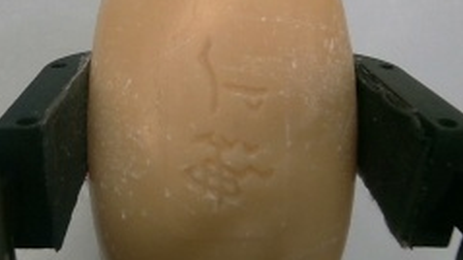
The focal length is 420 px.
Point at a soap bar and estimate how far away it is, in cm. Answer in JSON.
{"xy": [223, 109], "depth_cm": 7.5}
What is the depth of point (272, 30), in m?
0.078
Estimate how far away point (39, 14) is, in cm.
16.7
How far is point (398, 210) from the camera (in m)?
0.080
